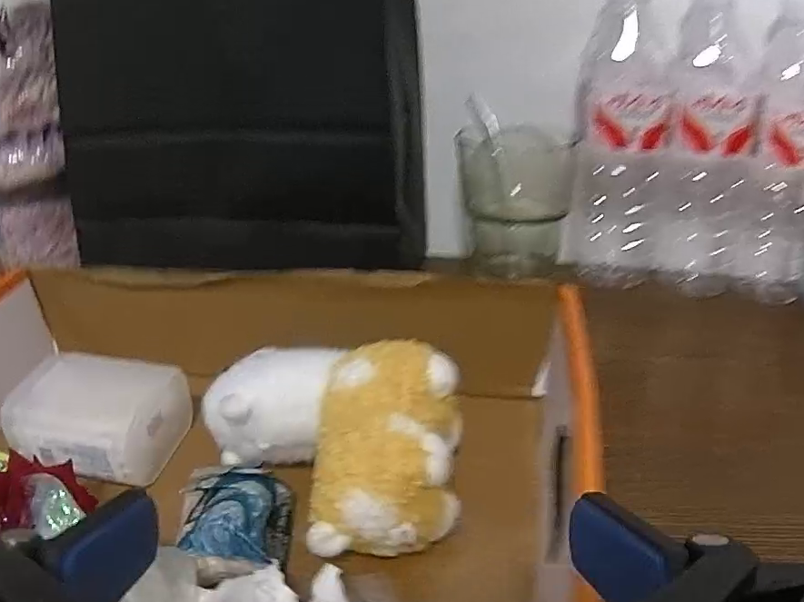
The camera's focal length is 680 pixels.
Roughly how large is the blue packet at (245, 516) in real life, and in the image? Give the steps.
Physical size ~ 4.7 cm
Endpoints: (184, 516), (292, 516)
Size in the image = 292 - 184 = 108 px
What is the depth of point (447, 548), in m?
0.28
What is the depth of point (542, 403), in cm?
34.8
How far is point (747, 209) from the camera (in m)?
0.42
